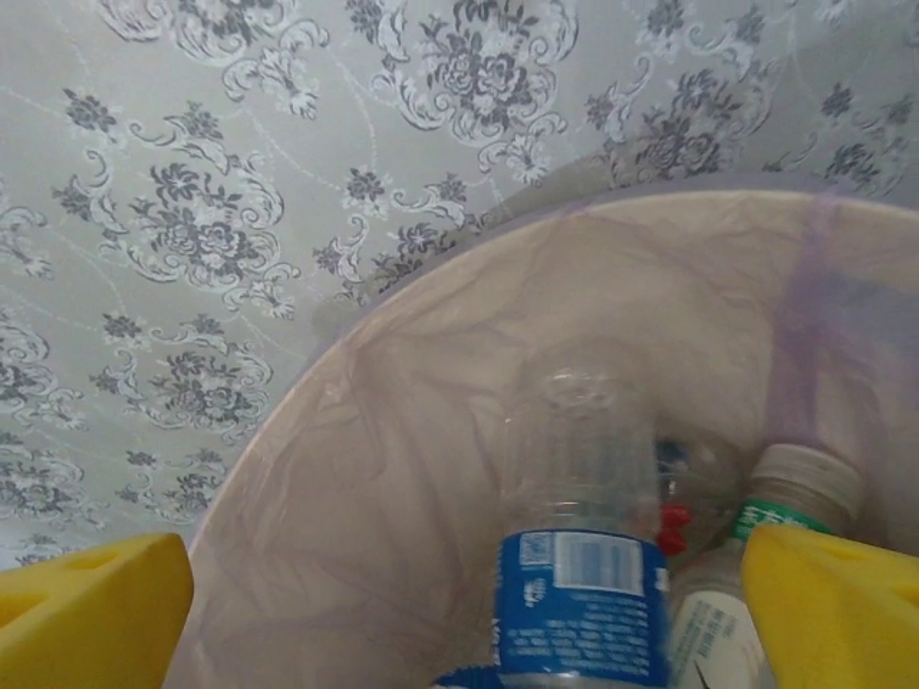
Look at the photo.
Would a block dropped immediately to the image-right of the binned blue-label bottle at (582, 574) crowd the space between the binned blue-label bottle at (582, 574) and the pink liner at (402, 474)?
=> no
If objects are stored in an array ordered by image column, with index 0 at the left, which gets the last index: the binned blue-label bottle at (582, 574) or the pink liner at (402, 474)?
=> the binned blue-label bottle
